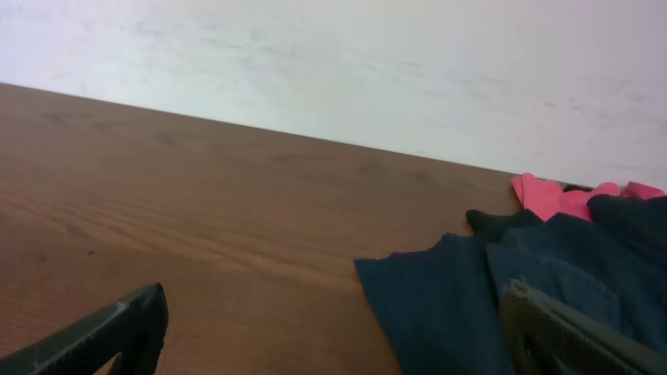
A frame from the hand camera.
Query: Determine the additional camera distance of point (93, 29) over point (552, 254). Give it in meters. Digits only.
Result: 0.228
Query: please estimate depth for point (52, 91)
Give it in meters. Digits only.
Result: 0.662
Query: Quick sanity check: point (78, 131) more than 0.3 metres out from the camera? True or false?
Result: True
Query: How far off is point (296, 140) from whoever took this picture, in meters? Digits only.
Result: 0.615
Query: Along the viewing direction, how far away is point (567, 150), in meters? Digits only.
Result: 0.566
